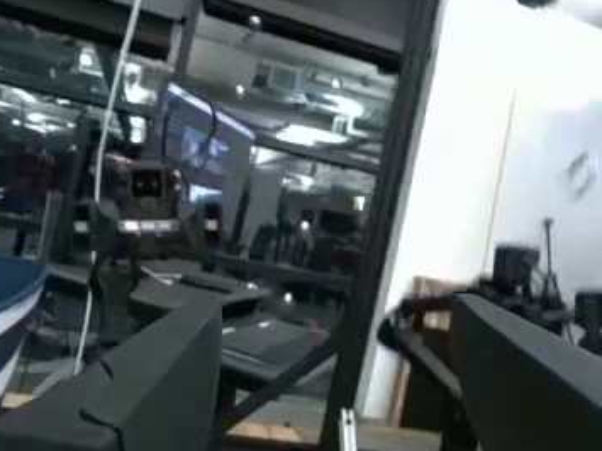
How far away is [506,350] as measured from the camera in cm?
8.5

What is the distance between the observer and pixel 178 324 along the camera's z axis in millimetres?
88

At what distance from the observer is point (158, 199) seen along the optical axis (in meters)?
0.658

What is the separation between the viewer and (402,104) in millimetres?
684

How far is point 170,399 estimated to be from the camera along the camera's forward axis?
0.073 meters

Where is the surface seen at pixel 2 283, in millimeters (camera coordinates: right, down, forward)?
(-293, 57, 526)

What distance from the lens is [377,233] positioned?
0.695 meters

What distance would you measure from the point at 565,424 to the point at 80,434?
58 mm

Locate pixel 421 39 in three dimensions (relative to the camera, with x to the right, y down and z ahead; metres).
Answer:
(0.148, -0.229, 0.680)

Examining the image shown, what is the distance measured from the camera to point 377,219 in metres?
0.695

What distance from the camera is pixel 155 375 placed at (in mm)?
70

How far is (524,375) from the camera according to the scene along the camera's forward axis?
0.080 metres

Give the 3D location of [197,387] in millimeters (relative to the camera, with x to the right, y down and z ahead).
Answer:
(-16, 26, 86)
